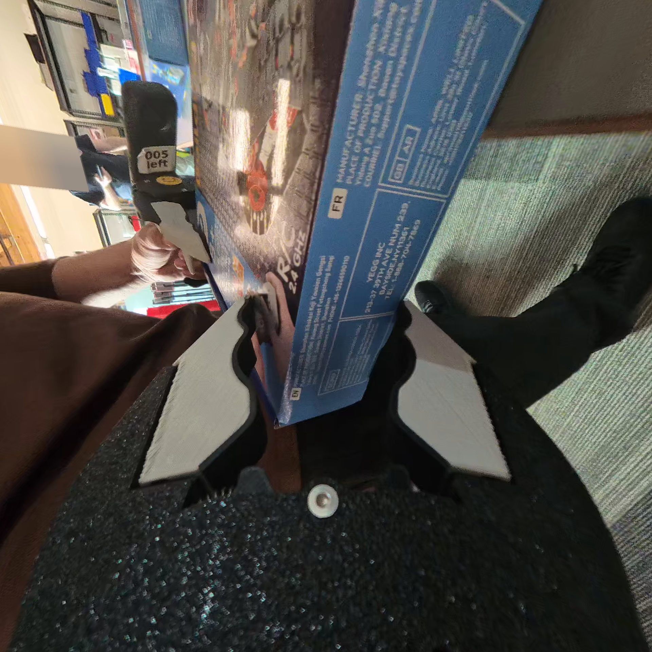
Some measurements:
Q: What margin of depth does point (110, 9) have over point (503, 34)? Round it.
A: 144 inches.
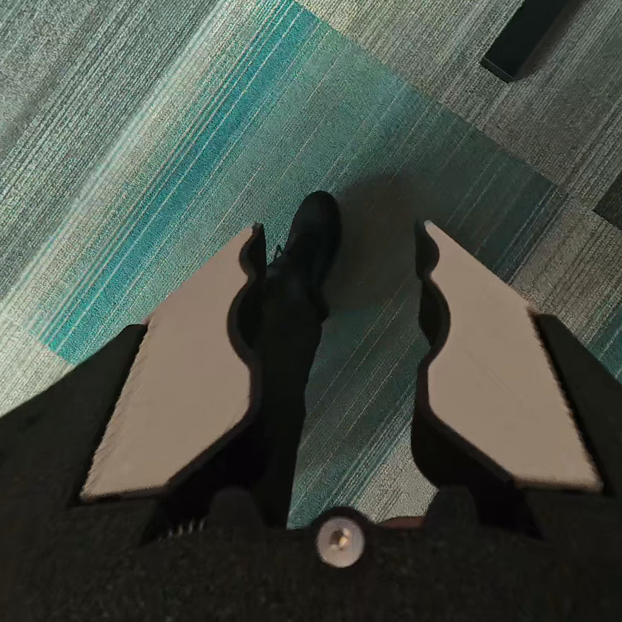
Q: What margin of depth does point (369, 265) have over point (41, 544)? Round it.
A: 33 inches.
